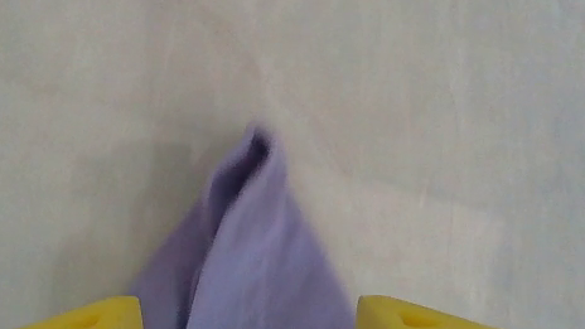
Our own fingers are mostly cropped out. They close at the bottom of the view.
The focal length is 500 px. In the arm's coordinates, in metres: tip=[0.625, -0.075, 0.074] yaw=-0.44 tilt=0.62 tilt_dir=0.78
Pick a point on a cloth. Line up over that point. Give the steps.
Cloth: pixel (247, 317)
Spot straight below the gripper: (210, 285)
Offset right in the image ≈ 0.010 m
Offset up in the image ≈ -0.009 m
Image right, in the arm's axes = (cos(yaw), sin(yaw)) = (cos(-0.44), sin(-0.44)) = (0.905, -0.426)
Image up, in the arm's axes = (-sin(yaw), cos(yaw)) = (0.426, 0.905)
Move = offset right * image right + offset up * image up = 0.010 * (0.905, -0.426) + (-0.009) * (0.426, 0.905) = (0.005, -0.012) m
Goal = tip + move = (0.625, -0.075) + (0.005, -0.012) = (0.630, -0.087) m
Distance to move = sqrt(0.005^2 + (-0.012)^2) = 0.013 m
Lined up before moving (within 0.02 m)? 0.013 < 0.02, so yes
